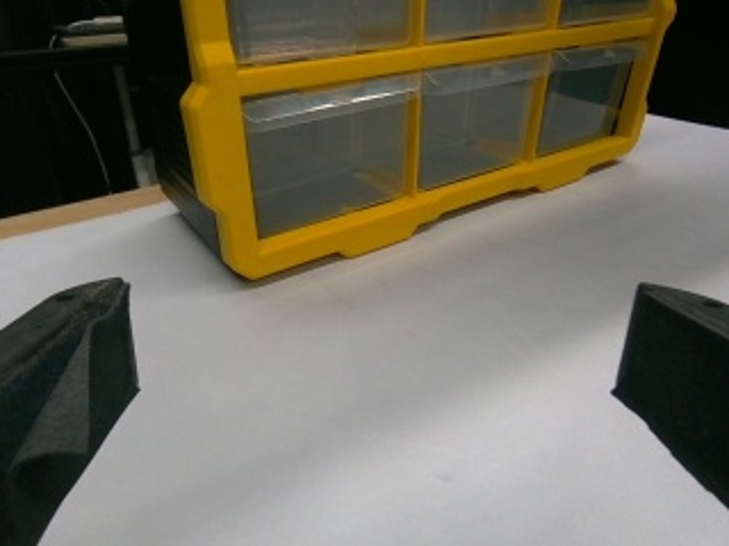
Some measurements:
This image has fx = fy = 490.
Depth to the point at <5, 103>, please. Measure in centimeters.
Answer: Looks like 114.1 cm.
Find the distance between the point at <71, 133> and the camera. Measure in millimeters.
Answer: Somewhere near 1248 mm.
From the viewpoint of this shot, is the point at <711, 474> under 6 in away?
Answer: yes
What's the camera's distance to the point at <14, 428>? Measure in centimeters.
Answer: Approximately 5.8 cm.
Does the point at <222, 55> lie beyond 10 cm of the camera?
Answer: yes
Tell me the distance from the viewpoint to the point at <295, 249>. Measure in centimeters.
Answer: Depth: 28.8 cm.
